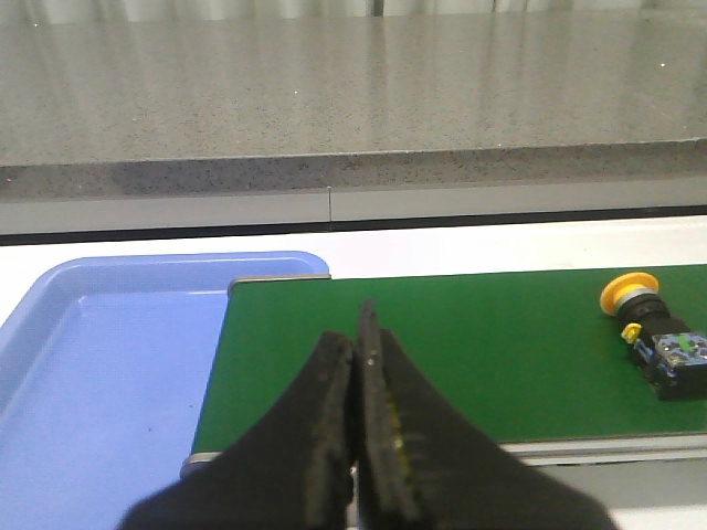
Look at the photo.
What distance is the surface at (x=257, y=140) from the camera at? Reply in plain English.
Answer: The surface at (x=257, y=140) is at a depth of 58.2 centimetres.
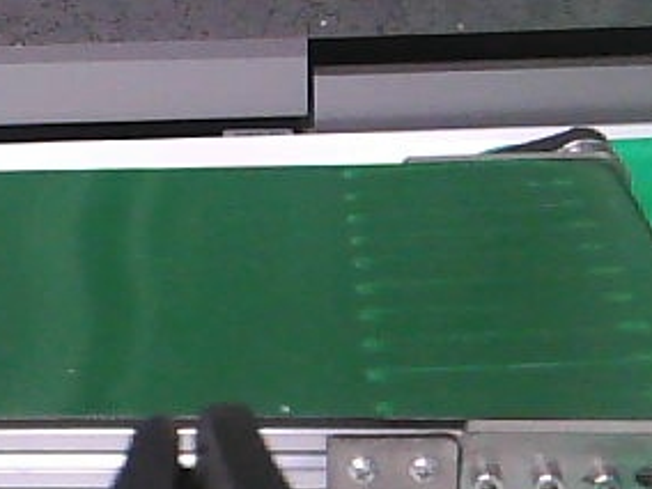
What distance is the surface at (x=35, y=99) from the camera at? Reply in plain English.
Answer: The surface at (x=35, y=99) is at a depth of 60.1 centimetres.
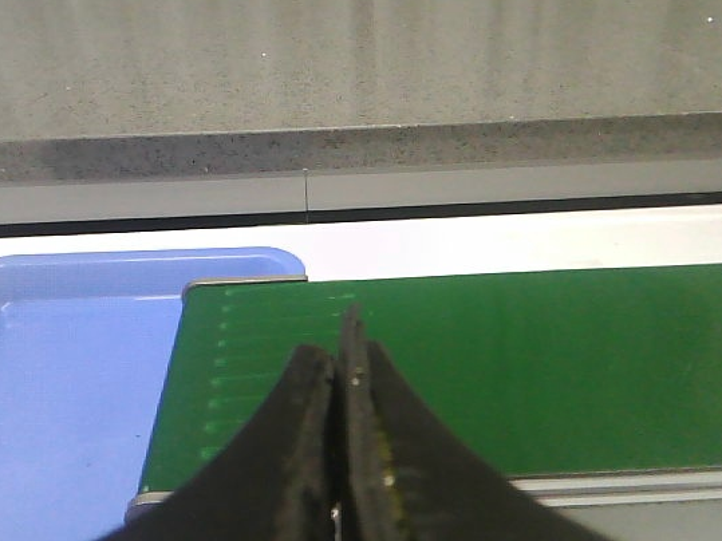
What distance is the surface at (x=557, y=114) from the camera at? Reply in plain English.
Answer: The surface at (x=557, y=114) is at a depth of 57.0 centimetres.
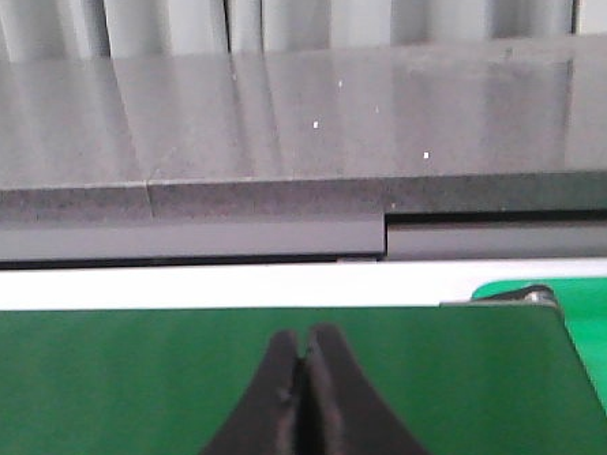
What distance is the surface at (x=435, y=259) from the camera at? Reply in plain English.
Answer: The surface at (x=435, y=259) is at a depth of 65.6 centimetres.
